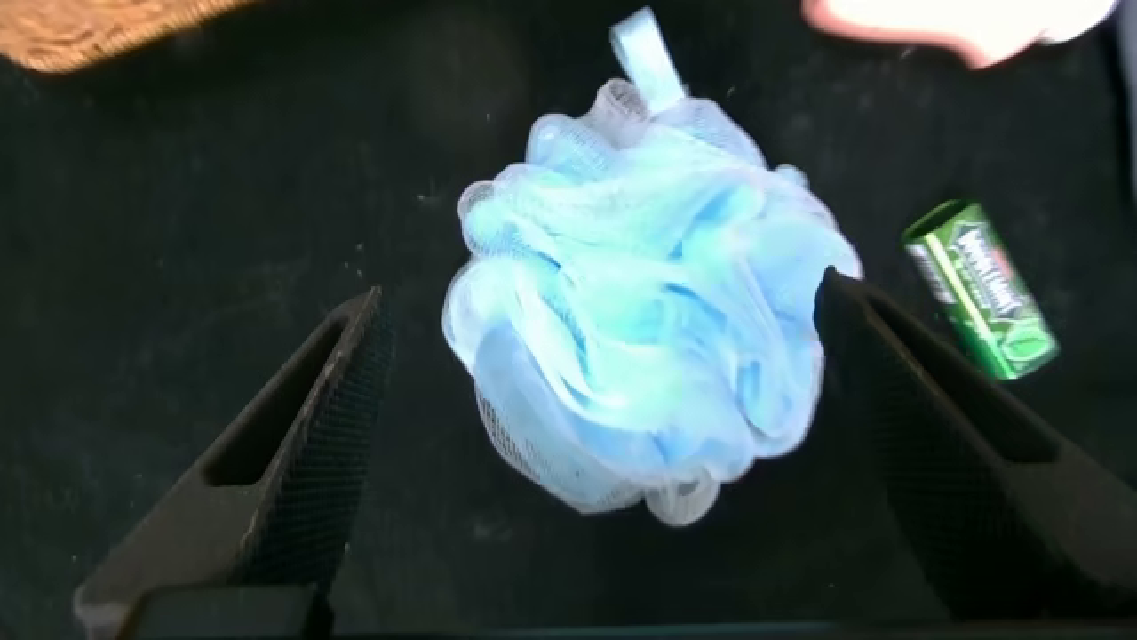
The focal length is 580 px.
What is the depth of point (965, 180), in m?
0.25
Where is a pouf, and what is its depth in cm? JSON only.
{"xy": [640, 338], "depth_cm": 16.0}
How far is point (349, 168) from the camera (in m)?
0.24
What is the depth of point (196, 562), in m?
0.06
